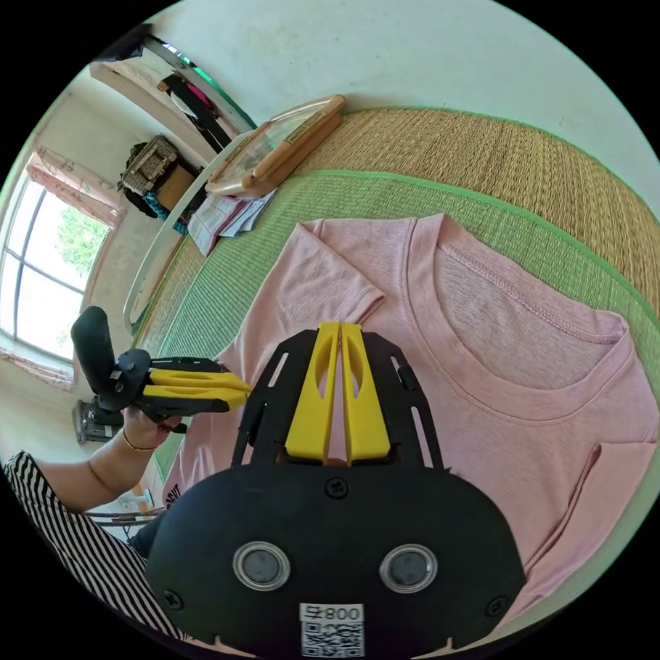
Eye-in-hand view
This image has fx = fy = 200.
What's the distance to the spot at pixel x=226, y=281 from the camera position?
~0.386 m
I want to know how far the spot at pixel x=483, y=194 is from the camera.
~0.178 m
Range to the spot at pixel x=247, y=228?
~0.396 m
Could you estimate how far the spot at pixel x=483, y=240 is from the camera?
~0.171 m
Answer this for the image: the spot at pixel x=210, y=454 closer to the camera than the spot at pixel x=359, y=255? Yes or no?
No
What's the camera depth reading for the spot at pixel x=418, y=502?
~0.039 m
